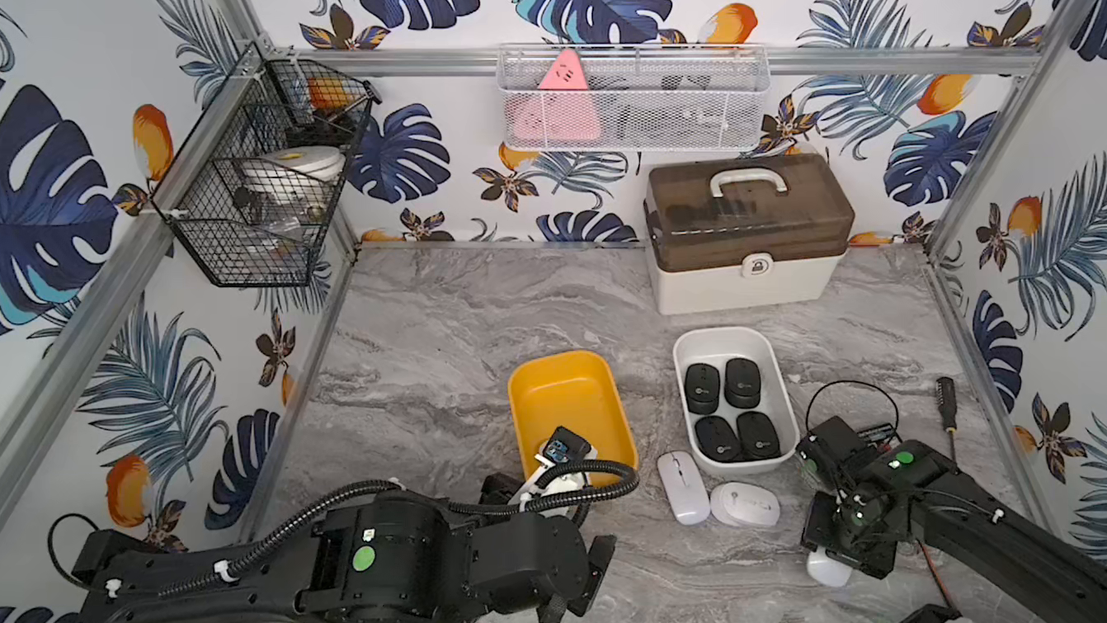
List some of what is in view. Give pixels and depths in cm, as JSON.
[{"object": "pink triangle object", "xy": [558, 108], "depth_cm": 89.1}, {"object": "black handle screwdriver", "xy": [947, 385], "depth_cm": 100.4}, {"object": "white bowl in basket", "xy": [294, 170], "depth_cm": 81.0}, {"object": "black wire basket", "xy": [256, 188], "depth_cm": 82.0}, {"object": "brown lid storage case", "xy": [746, 231], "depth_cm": 95.8}]
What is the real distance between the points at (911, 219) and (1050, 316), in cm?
34.4
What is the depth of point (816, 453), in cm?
69.4
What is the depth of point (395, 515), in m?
0.42
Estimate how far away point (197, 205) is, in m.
0.76
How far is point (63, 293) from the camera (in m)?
0.61
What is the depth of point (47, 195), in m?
0.60
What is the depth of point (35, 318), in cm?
58.4
